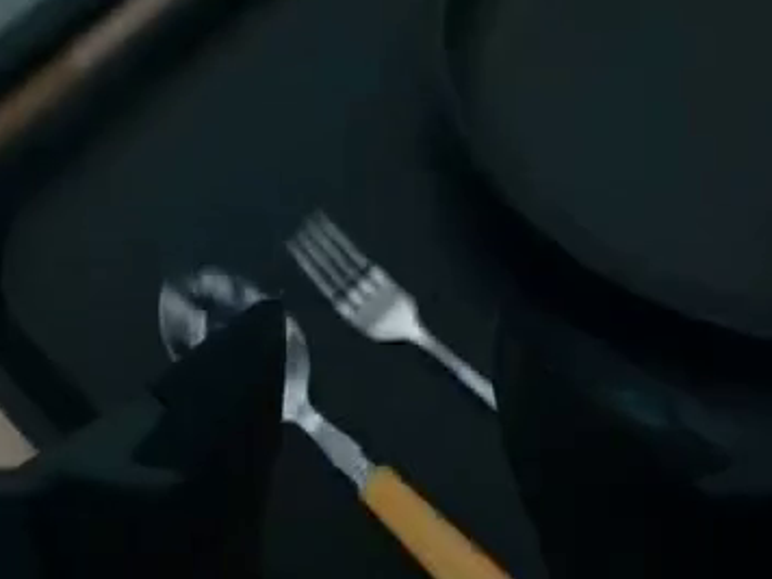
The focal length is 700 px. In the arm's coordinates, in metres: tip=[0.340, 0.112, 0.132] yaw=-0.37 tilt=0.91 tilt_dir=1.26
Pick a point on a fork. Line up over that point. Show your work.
Fork: at (358, 287)
Spot straight below the gripper: (400, 505)
Gap right in the picture ≈ -0.012 m
Gap up in the picture ≈ 0.077 m
Picture right, in the arm's axes = (cos(yaw), sin(yaw)) = (cos(-0.37), sin(-0.37)) = (0.932, -0.362)
Picture up, in the arm's axes = (-sin(yaw), cos(yaw)) = (0.362, 0.932)
Move = gap right * picture right + gap up * picture up = -0.012 * (0.932, -0.362) + 0.077 * (0.362, 0.932) = (0.017, 0.076) m
New position = tip + move = (0.340, 0.112) + (0.017, 0.076) = (0.357, 0.188) m
Length of the move = sqrt(0.017^2 + 0.076^2) = 0.078 m
Lined up to begin with (within 0.02 m)? 0.078 >= 0.02, so no
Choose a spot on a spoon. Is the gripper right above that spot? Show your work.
Spoon: at (209, 298)
Spot straight below the gripper: (400, 505)
Gap right in the picture ≈ -0.068 m
Gap up in the picture ≈ 0.074 m
Picture right, in the arm's axes = (cos(yaw), sin(yaw)) = (cos(-0.37), sin(-0.37)) = (0.932, -0.362)
Picture up, in the arm's axes = (-sin(yaw), cos(yaw)) = (0.362, 0.932)
Move = gap right * picture right + gap up * picture up = -0.068 * (0.932, -0.362) + 0.074 * (0.362, 0.932) = (-0.037, 0.094) m
New position = tip + move = (0.340, 0.112) + (-0.037, 0.094) = (0.303, 0.206) m
Length of the move = sqrt((-0.037)^2 + 0.094^2) = 0.101 m
Lined up (within 0.02 m)? 0.101 >= 0.02, so no
